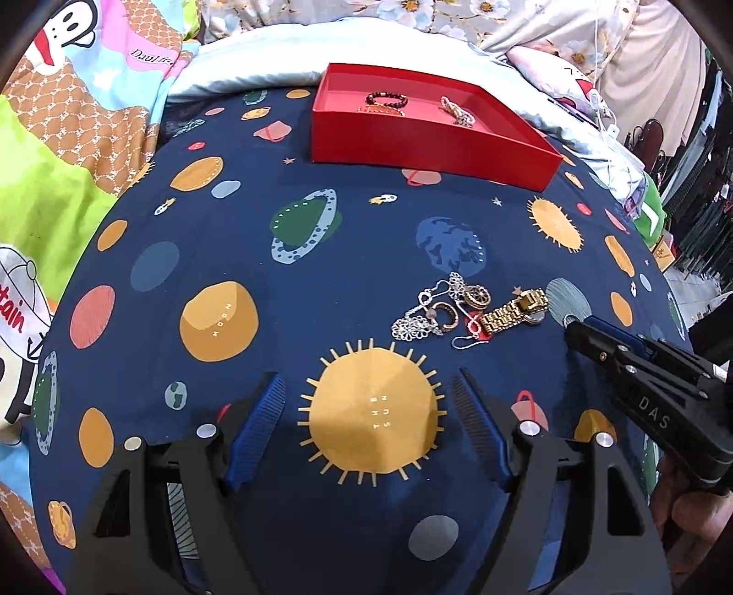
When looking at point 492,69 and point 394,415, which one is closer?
point 394,415

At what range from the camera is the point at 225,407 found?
0.114 metres

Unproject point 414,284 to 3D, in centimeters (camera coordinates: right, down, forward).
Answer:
(2.8, -0.8, 16.5)

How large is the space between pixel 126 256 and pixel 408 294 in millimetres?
203

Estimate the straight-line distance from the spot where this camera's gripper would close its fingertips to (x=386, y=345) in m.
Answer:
0.019

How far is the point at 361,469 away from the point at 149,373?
0.119 meters

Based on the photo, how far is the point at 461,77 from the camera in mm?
415

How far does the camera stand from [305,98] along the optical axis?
319mm

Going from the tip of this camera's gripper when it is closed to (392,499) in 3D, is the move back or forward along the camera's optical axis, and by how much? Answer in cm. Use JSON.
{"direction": "back", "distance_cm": 2.9}

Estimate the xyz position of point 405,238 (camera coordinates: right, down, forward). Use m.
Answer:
(0.026, -0.039, 0.183)

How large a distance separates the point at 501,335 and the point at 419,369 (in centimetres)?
5.7

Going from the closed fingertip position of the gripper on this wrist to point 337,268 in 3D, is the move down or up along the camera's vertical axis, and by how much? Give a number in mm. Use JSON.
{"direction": "up", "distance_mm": 52}

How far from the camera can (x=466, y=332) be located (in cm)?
15.1

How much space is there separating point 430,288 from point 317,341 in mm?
72

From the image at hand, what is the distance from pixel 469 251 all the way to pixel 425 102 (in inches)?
12.42

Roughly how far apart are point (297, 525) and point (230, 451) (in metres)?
0.060

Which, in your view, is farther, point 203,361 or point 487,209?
point 487,209

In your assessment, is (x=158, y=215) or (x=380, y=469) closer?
(x=380, y=469)

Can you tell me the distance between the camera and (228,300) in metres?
0.144

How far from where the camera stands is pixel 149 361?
0.117 meters

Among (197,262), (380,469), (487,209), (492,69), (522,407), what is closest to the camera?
(380,469)

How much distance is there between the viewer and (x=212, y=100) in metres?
0.319

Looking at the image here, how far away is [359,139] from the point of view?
0.202 metres

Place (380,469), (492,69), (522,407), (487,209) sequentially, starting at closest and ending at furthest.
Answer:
(380,469), (522,407), (487,209), (492,69)

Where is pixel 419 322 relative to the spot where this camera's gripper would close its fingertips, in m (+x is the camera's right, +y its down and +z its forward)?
(0.029, -0.021, 0.019)

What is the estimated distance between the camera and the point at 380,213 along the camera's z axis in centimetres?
19.3

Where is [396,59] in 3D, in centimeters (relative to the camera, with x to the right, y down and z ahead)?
(6.1, -48.7, 42.1)
